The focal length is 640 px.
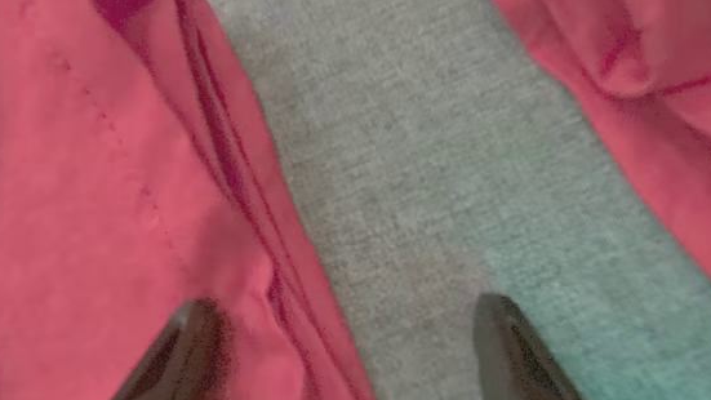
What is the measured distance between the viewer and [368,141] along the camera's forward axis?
11.6 centimetres

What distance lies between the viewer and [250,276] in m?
0.10

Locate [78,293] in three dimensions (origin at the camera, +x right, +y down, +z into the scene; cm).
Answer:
(-4.7, 1.6, 10.4)

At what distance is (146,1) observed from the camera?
12.4 cm

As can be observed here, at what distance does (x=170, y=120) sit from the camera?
4.13 inches

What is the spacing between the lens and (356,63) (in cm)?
12.6

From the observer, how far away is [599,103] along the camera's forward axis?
10.5cm

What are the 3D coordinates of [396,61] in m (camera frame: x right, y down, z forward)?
(0.008, -0.026, 0.123)

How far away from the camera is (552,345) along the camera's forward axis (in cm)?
9.2

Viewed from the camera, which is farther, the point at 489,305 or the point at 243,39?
the point at 243,39

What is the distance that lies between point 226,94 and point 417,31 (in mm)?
38

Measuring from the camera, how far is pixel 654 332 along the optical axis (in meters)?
0.09

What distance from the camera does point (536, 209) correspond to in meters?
0.10

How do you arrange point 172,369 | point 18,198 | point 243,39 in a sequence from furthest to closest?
point 243,39, point 18,198, point 172,369

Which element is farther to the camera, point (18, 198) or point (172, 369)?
point (18, 198)

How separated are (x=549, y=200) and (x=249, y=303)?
5.0cm

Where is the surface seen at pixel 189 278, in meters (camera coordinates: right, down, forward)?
(-0.027, 0.013, 0.102)

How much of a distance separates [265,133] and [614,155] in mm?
60

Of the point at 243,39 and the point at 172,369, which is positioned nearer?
the point at 172,369

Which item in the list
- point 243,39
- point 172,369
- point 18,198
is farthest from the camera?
point 243,39

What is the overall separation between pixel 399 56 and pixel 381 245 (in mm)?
39

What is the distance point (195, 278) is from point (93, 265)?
1.8cm
